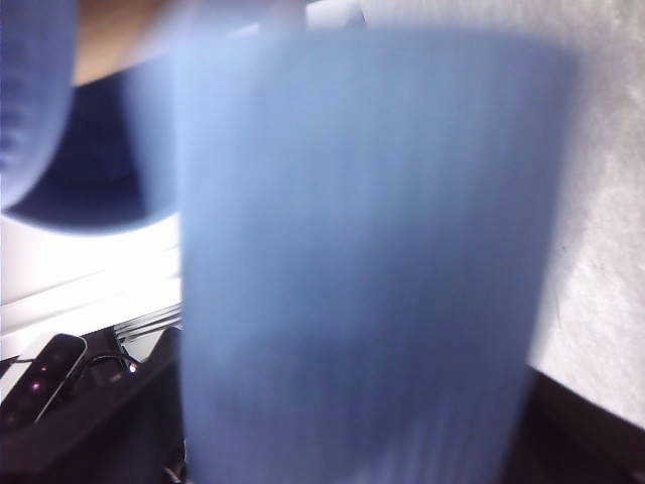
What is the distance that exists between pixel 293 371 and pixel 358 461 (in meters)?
0.021

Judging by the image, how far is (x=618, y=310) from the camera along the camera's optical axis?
26.9 centimetres

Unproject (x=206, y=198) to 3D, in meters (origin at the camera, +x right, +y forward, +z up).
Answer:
(-0.020, 0.075, 0.007)

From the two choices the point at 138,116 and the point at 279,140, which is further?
the point at 138,116

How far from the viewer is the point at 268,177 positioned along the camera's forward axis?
2.81 inches

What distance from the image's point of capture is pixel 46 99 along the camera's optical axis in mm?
100

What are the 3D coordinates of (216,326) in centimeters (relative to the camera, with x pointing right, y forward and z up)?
(-2.0, 8.0, -1.5)

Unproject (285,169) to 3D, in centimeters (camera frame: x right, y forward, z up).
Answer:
(-0.7, 7.1, 1.1)

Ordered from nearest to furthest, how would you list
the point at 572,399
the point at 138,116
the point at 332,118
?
1. the point at 332,118
2. the point at 572,399
3. the point at 138,116

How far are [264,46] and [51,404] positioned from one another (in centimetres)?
24.4

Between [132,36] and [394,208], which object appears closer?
[394,208]

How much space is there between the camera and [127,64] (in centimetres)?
10.2

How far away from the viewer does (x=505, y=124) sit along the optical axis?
0.233 feet

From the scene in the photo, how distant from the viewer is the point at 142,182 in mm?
139

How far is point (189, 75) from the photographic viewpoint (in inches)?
2.80

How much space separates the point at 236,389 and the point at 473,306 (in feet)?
0.145

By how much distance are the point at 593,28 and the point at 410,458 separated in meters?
0.218

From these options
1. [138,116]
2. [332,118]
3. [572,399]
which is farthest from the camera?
[138,116]

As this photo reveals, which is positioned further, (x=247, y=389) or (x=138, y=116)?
(x=138, y=116)

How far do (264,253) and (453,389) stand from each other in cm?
4.1

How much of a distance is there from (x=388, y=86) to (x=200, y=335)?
0.053 meters

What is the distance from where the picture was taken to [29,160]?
10.7 cm

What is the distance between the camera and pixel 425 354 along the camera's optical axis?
0.076m
